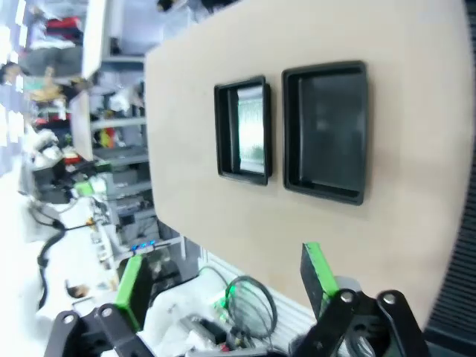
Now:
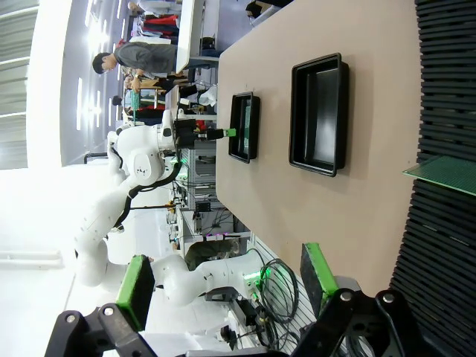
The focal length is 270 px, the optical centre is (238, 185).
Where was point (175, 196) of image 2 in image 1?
[95, 212]
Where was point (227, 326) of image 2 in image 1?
[194, 349]
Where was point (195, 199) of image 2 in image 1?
[117, 213]
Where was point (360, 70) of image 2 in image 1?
[381, 80]
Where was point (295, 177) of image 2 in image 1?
[285, 200]
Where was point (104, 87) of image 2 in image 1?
[8, 100]
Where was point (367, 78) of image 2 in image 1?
[392, 92]
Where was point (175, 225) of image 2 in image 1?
[101, 244]
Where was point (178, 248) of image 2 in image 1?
[108, 268]
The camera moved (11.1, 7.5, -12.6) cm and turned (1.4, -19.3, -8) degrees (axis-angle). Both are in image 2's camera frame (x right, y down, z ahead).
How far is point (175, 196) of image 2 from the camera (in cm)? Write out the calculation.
In image 1: (95, 212)
Lens distortion: too large to triangulate
Depth ≈ 280.4 cm
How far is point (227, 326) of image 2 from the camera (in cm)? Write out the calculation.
In image 1: (194, 349)
Lens distortion: too large to triangulate
Depth ≈ 122.2 cm
